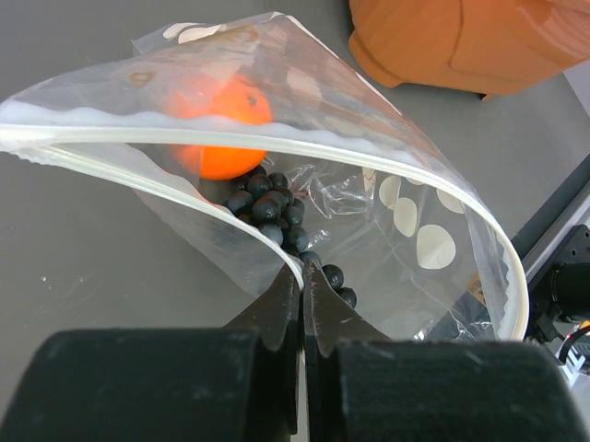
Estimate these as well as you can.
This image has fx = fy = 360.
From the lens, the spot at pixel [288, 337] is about 7.4 centimeters away.
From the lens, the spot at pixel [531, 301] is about 39.5 centimeters away.
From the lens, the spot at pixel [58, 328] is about 23.1 centimeters away.
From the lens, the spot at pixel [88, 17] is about 27.1 centimeters away.
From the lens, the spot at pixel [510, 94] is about 41.1 centimeters away.
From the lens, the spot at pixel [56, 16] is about 26.3 centimeters away.
